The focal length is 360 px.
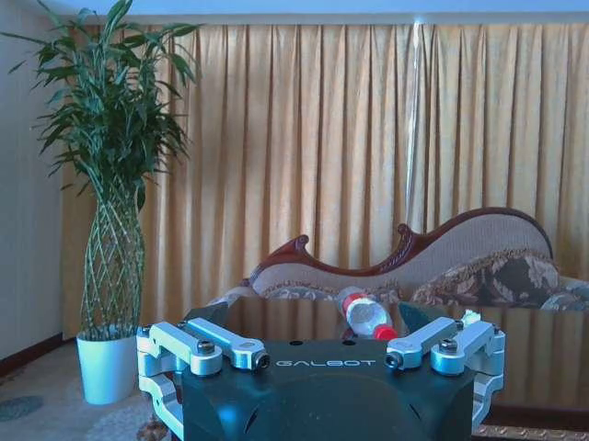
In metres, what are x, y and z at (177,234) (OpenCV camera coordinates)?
(-0.861, 0.068, 2.620)

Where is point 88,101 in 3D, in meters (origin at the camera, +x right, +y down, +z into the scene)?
(-1.040, -0.623, 1.802)

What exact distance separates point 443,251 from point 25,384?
8.117 ft

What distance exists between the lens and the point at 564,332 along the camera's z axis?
0.659 meters

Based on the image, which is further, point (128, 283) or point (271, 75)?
point (271, 75)

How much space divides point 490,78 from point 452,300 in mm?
1714

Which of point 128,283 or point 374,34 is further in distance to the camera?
point 374,34

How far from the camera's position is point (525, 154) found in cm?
248.8

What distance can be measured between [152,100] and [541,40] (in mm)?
2592

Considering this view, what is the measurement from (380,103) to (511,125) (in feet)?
3.026

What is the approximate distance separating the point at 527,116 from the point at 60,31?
331.0 cm

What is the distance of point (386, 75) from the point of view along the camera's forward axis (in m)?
2.500

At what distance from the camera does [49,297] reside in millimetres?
2536

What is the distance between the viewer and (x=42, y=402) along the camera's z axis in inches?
73.96

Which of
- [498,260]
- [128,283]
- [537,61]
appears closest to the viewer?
[498,260]

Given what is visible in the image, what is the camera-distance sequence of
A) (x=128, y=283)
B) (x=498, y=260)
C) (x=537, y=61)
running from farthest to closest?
(x=537, y=61) → (x=128, y=283) → (x=498, y=260)

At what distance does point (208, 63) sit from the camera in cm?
257.0

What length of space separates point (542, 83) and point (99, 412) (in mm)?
3369

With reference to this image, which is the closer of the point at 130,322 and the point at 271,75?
the point at 130,322

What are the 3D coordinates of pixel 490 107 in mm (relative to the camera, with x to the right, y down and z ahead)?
(1359, -828, 2508)

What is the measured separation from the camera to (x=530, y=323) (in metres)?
0.708

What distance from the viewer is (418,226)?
8.217 ft

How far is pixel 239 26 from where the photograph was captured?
2.551 m
